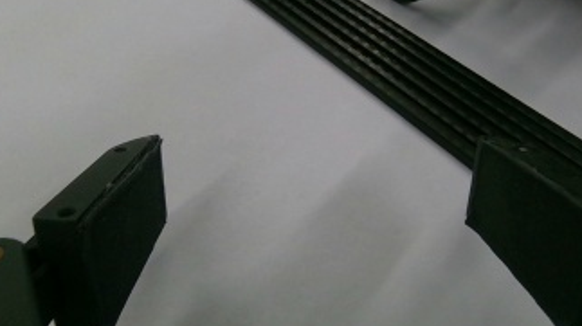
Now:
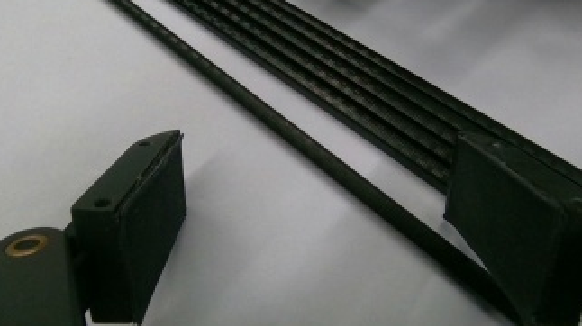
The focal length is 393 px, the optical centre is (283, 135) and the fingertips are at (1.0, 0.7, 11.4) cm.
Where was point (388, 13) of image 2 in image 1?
[470, 30]
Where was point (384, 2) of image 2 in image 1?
[466, 20]
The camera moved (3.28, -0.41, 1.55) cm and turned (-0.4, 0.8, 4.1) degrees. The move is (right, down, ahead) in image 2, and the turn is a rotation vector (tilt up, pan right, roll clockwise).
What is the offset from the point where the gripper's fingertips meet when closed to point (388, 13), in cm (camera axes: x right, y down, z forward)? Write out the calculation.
In image 1: (470, 30)
Lens distortion: small
With the camera's turn undone = (470, 30) rotated by (0.4, -0.8, -4.1) degrees = (456, 15)
Disparity in x = 456 - 388 = 68 px
Pixels from centre = 456 - 283 = 173 px
Depth = (focal length * move right - pixels from centre * move ahead) / disparity = (393 * 3.28 - 173 * 1.55) / 68 = (1289.04 - 268.15) / 68 = 1020.89 / 68 = 15.0 cm
Right of the camera = (x - centre x) * depth / focal length = (388 - 283) * 15.0 / 393 = 4.0 cm
Down from the camera = (y - centre y) * depth / focal length = (13 - 135) * 15.0 / 393 = -4.7 cm
From the fingertips = (right, down, depth) - fingertips = (4.0, -4.7, 15.0) - (1.0, 0.7, 11.4) = (3.0, -5.4, 3.6) cm
Between the fingers? no
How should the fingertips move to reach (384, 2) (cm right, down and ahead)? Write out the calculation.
In image 1: (466, 20)
Lens distortion: small
With the camera's turn undone = (466, 20) rotated by (0.4, -0.8, -4.1) degrees = (451, 5)
Disparity in x = 451 - 384 = 67 px
Pixels from centre = 451 - 283 = 168 px
Depth = (focal length * move right - pixels from centre * move ahead) / disparity = (393 * 3.28 - 168 * 1.55) / 67 = (1289.04 - 260.4) / 67 = 1028.64 / 67 = 15.4 cm
Right of the camera = (x - centre x) * depth / focal length = (384 - 283) * 15.4 / 393 = 4.0 cm
Down from the camera = (y - centre y) * depth / focal length = (2 - 135) * 15.4 / 393 = -5.2 cm
From the fingertips = (right, down, depth) - fingertips = (4.0, -5.2, 15.4) - (1.0, 0.7, 11.4) = (3.0, -5.9, 4.0) cm
Between the fingers? no
